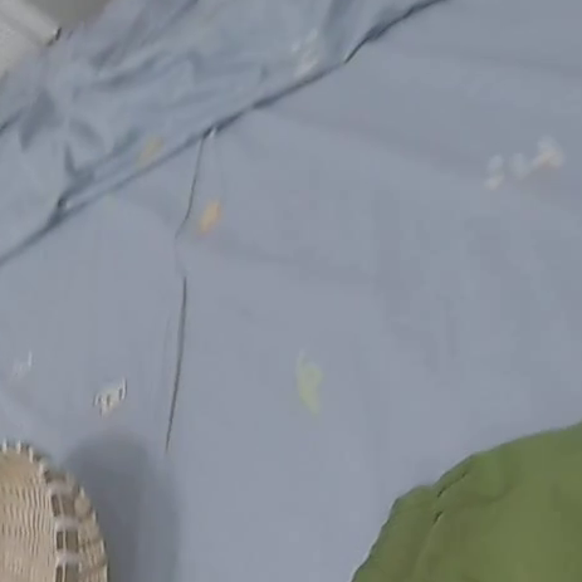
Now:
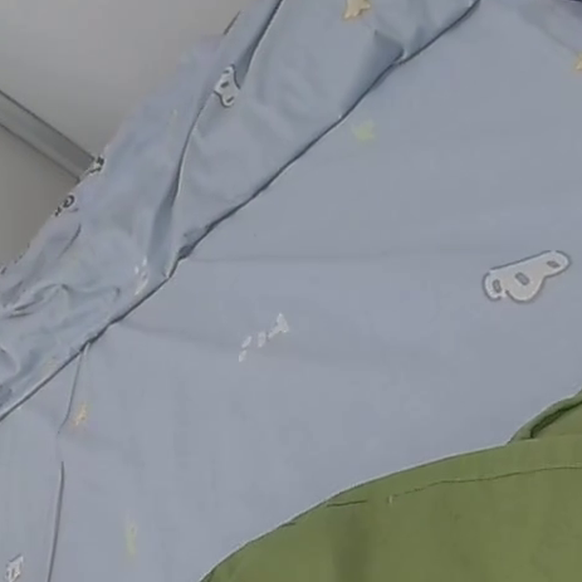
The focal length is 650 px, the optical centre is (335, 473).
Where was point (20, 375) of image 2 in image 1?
[111, 157]
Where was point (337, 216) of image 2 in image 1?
out of view
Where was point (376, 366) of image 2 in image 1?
out of view
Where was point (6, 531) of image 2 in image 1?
[96, 345]
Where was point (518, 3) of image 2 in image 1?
out of view
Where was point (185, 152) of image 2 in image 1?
out of view
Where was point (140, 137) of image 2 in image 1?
out of view
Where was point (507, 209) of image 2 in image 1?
out of view
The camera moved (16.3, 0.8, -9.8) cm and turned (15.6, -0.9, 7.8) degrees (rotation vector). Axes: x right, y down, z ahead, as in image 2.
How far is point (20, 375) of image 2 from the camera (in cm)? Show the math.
Same point in image 1: (111, 157)
Lens distortion: too large to triangulate
Depth by eye ~ 87.0 cm
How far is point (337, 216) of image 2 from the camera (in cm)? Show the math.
Same point in image 1: out of view, so can't triangulate
Depth by eye ~ 52.0 cm
